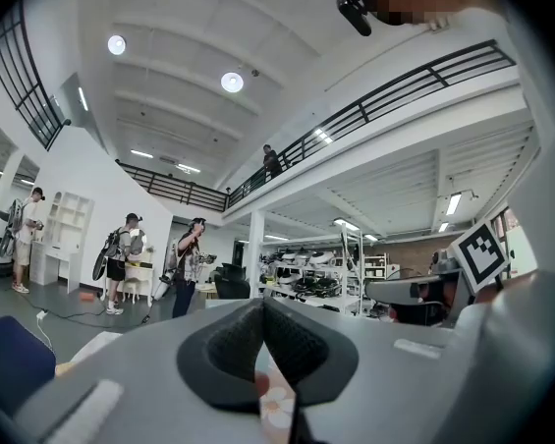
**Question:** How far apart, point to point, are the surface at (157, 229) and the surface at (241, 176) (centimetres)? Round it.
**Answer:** 474 centimetres.

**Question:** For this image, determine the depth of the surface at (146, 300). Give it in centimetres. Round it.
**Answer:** 225 centimetres.

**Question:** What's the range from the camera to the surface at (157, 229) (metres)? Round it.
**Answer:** 2.68 metres.

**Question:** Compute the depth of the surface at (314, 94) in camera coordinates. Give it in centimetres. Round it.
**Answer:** 305 centimetres.

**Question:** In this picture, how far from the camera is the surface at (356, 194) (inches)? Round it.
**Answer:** 116 inches.

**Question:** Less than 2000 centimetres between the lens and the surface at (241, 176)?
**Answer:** Yes.

